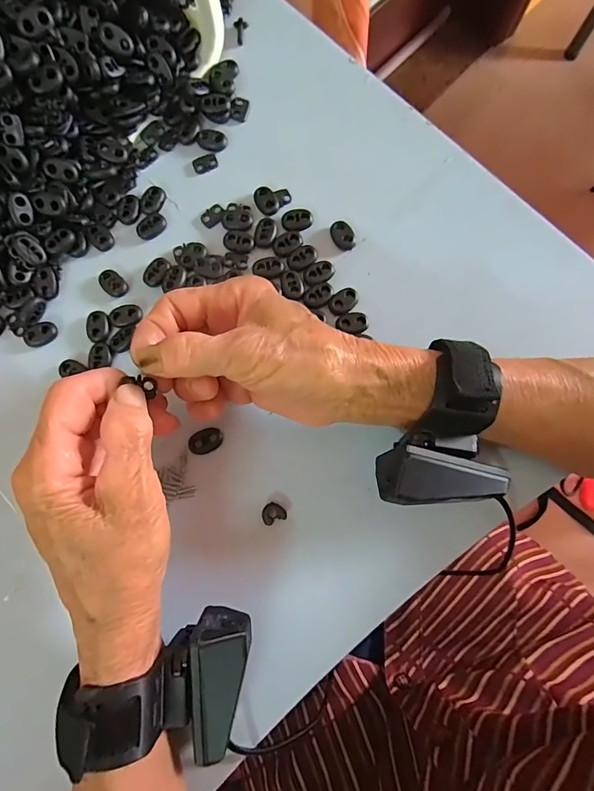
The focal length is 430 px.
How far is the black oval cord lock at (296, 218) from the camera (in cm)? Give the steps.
Edge pixels: (280, 220), (313, 220)
Real span ≈ 2.3 cm
Apparent span = 313 − 280 = 33 px
Depth = focal length × real span / apparent span = 430 × 2.3 / 33 = 30.0 cm
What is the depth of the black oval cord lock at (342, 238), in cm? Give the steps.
Edge pixels: (342, 220), (342, 251)
Real span ≈ 2.2 cm
Apparent span = 251 − 220 = 31 px
Depth = focal length × real span / apparent span = 430 × 2.2 / 31 = 30.5 cm
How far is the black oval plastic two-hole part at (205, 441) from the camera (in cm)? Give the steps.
Edge pixels: (188, 441), (223, 441)
Real span ≈ 2.3 cm
Apparent span = 223 − 188 = 35 px
Depth = focal length × real span / apparent span = 430 × 2.3 / 35 = 28.3 cm
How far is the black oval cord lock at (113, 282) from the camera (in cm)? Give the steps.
Edge pixels: (101, 272), (124, 295)
Real span ≈ 2.3 cm
Apparent span = √((124 − 101)² + (295 − 272)²) = 33 px
Depth = focal length × real span / apparent span = 430 × 2.3 / 33 = 30.0 cm
